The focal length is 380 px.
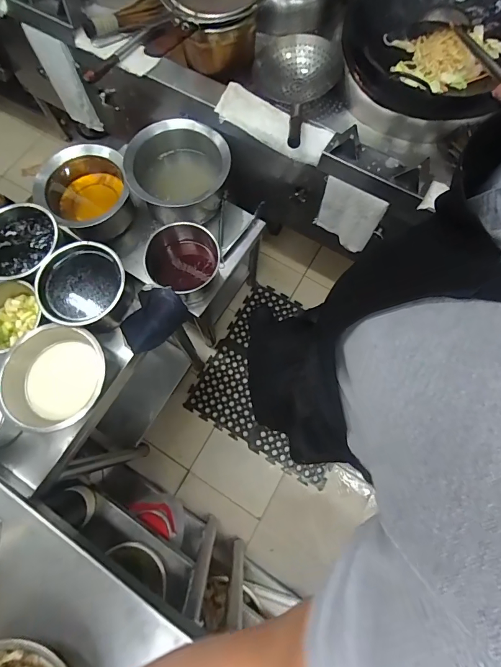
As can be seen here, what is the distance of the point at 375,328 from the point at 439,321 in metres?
0.065

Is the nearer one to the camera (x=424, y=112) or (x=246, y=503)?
(x=424, y=112)

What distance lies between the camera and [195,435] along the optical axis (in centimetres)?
147.9

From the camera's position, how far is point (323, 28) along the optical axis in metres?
1.011

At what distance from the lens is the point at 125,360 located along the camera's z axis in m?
0.732

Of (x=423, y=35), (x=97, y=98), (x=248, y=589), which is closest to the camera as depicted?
(x=423, y=35)

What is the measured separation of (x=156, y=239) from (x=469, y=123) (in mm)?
830

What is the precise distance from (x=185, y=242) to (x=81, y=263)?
0.405 meters

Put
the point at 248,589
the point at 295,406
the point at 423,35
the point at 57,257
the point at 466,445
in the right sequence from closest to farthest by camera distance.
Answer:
the point at 466,445 < the point at 295,406 < the point at 57,257 < the point at 423,35 < the point at 248,589

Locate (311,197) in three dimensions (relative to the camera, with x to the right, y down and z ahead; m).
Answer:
(0.173, -0.400, 1.042)

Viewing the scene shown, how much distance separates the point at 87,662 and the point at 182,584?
0.354 m

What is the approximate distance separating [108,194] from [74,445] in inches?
29.31

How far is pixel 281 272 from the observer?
1.610 m

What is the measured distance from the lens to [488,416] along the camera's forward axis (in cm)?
16.3

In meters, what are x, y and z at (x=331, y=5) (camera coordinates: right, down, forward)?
(0.231, -0.943, 0.960)

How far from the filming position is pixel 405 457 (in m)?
0.194

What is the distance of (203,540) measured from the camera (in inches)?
48.67

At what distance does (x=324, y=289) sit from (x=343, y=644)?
151.2cm

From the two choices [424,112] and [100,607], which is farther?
[424,112]

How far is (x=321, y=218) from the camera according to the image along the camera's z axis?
3.486 feet

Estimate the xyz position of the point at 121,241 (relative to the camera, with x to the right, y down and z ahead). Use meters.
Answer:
(-0.389, -0.285, 1.090)

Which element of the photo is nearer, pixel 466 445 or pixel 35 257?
pixel 466 445

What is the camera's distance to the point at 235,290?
1.505 m
